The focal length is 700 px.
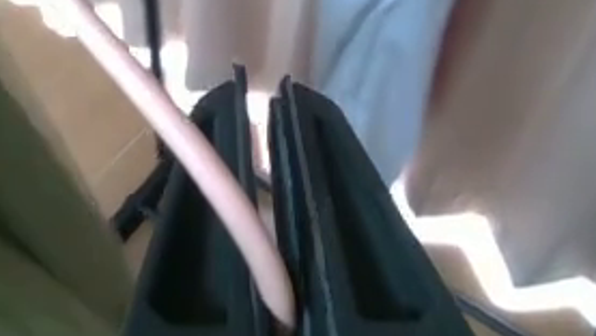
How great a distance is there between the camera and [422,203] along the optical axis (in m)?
1.221

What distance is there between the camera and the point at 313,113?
124mm

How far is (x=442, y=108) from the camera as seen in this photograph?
3.350 ft

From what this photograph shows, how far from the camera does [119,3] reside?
123.1 cm

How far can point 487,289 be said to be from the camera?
1.114 m

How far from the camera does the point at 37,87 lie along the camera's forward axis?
4.258ft

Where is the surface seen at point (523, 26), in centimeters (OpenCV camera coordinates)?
(26.0, -16.5, 84.3)

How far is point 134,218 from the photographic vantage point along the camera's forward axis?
1.160 m

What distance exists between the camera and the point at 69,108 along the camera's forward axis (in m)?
1.274

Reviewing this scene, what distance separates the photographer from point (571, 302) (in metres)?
1.111

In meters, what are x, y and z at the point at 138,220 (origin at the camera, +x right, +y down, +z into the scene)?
(-0.269, 0.089, 1.166)
